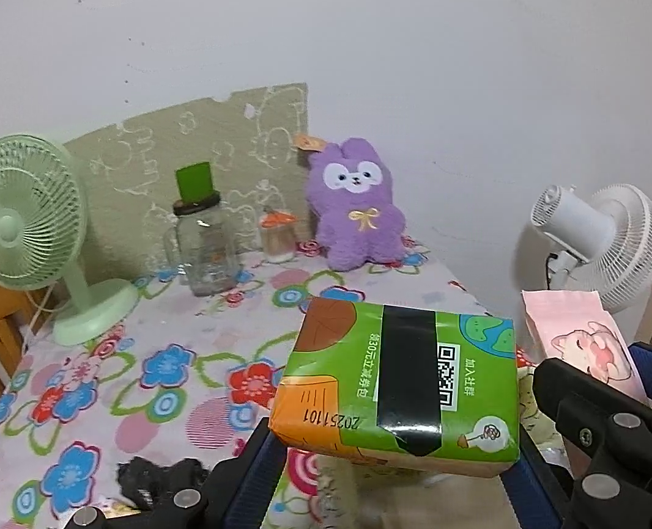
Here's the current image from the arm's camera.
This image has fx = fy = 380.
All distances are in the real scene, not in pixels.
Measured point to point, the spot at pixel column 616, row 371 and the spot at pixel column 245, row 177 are 611 mm apart.
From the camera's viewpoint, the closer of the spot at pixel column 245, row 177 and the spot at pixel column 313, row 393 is the spot at pixel column 313, row 393.
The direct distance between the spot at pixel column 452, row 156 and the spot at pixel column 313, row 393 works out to 663 mm.
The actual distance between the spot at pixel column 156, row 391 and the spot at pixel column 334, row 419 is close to 345 mm.
